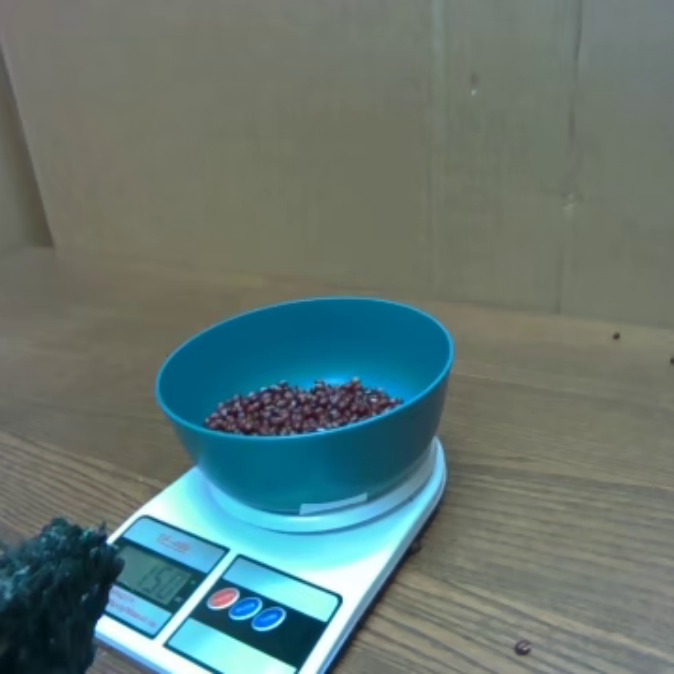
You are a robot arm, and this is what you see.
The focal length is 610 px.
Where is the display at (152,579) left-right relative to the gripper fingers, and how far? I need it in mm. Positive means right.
-134
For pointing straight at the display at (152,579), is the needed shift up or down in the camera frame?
down
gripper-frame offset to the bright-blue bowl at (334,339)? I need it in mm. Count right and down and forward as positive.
[-53, 111, 317]
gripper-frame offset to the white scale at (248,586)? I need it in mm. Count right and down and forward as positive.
[-81, 172, 153]
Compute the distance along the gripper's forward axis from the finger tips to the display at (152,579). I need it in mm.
162
